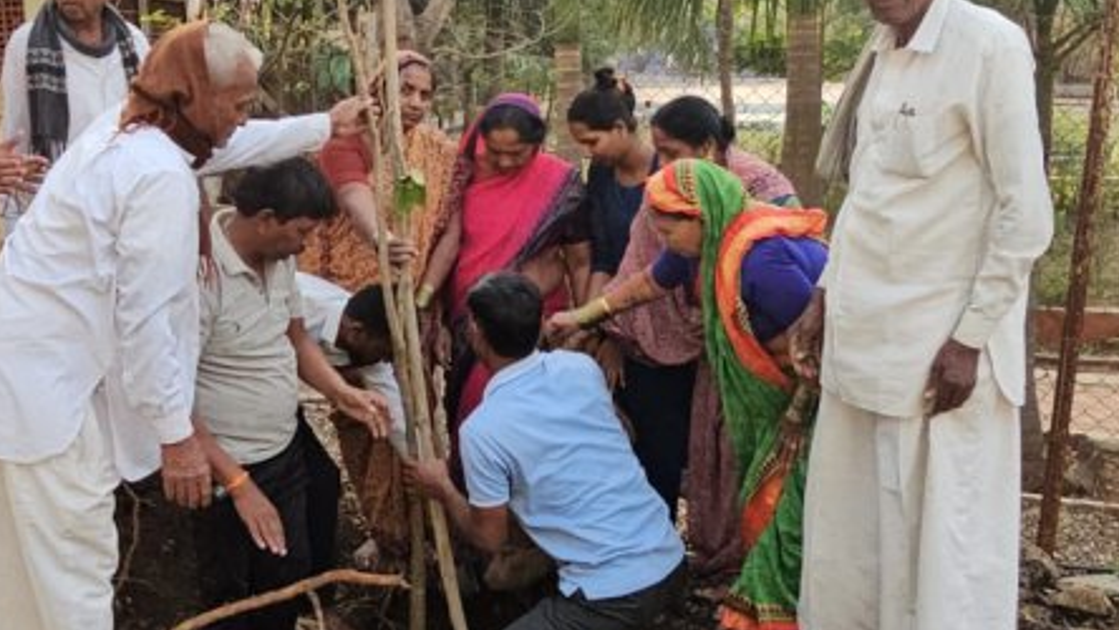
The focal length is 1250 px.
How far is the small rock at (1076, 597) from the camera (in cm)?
328.7
